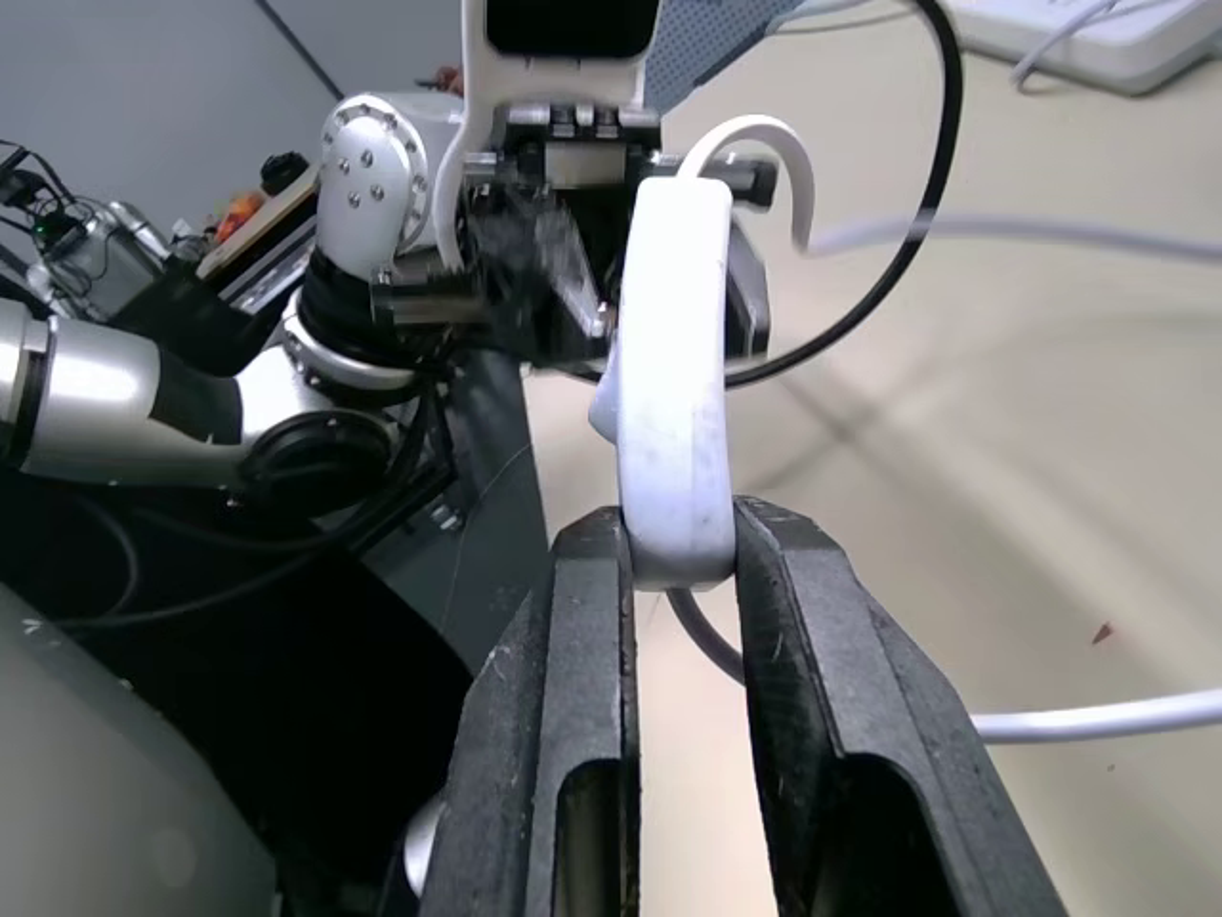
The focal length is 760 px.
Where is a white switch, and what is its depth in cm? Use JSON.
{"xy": [669, 411], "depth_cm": 9.4}
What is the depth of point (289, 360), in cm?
34.3
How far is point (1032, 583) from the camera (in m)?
0.22
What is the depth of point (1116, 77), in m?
0.34
